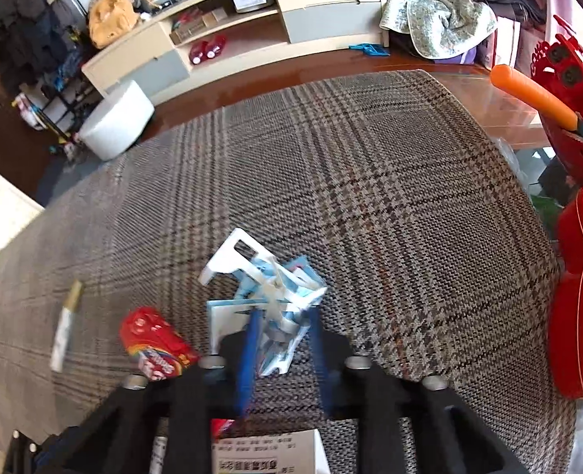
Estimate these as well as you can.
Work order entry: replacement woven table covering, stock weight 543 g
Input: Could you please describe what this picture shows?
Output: A dark gripper reaches over a table covered with a woven grey-brown cloth holding a crumpled piece of packaging and a few other items, with a low cabinet and assorted household things in the background.
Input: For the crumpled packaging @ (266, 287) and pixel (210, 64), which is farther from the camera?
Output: The more distant is pixel (210, 64).
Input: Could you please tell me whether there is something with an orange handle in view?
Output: Yes, there is.
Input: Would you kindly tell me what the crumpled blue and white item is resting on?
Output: It is resting on the woven cloth covering the table.
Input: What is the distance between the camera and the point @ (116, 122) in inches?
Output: Its depth is about 31.7 inches.
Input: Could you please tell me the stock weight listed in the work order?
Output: 543 g
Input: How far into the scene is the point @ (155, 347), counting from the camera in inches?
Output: Somewhere near 4.8 inches.
